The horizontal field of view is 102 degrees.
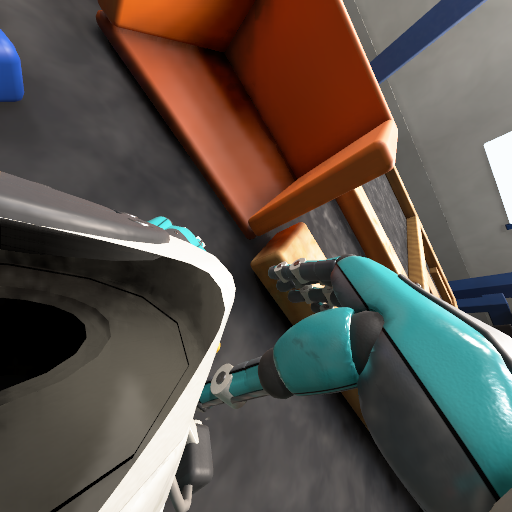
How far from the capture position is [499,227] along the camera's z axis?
3.005 meters

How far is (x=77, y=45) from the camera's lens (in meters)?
0.222

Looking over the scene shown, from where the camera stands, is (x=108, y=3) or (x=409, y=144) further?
(x=409, y=144)

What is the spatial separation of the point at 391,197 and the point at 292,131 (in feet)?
3.942

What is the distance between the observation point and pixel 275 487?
235 millimetres

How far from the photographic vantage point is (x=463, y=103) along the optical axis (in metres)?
2.551

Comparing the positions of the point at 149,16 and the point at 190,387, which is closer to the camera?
the point at 190,387

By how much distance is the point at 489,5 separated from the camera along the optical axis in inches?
83.64

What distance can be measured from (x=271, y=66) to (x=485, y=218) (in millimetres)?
4285

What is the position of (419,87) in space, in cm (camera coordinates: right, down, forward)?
(210.4, -216.9, 265.6)

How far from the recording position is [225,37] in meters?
0.345

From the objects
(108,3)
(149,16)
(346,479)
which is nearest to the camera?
(108,3)

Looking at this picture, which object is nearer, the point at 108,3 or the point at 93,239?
the point at 93,239

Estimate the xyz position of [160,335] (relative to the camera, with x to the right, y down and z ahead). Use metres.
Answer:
(-0.017, 0.014, 0.036)

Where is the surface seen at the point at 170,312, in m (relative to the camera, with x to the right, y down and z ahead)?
(-0.019, 0.013, 0.047)

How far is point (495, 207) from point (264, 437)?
14.409 ft

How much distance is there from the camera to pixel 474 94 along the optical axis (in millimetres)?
2474

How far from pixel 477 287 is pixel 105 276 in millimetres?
3551

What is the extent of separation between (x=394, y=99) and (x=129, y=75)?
11.998 ft

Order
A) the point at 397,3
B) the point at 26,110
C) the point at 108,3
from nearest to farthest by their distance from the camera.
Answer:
the point at 26,110 < the point at 108,3 < the point at 397,3

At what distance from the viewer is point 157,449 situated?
0.050 ft

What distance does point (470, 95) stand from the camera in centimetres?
249.2

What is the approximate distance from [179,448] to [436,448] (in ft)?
0.129
